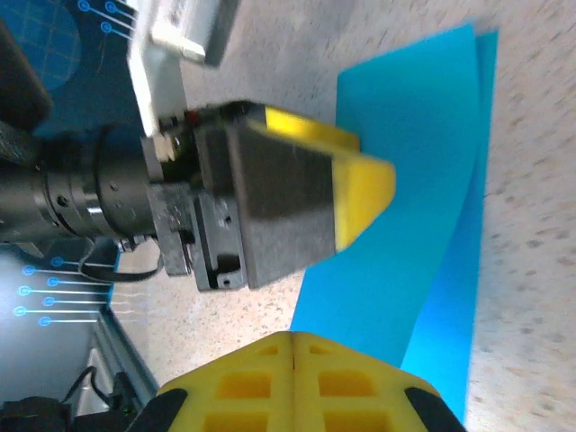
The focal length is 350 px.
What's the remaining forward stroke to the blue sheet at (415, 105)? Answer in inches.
Around 5 inches to go.
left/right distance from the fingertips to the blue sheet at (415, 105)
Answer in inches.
It's 3 inches to the right.
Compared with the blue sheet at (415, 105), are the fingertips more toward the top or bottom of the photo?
The fingertips are nearer the bottom of the photo than the blue sheet at (415, 105).
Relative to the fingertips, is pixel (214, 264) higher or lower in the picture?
Pixel (214, 264) is higher in the picture.
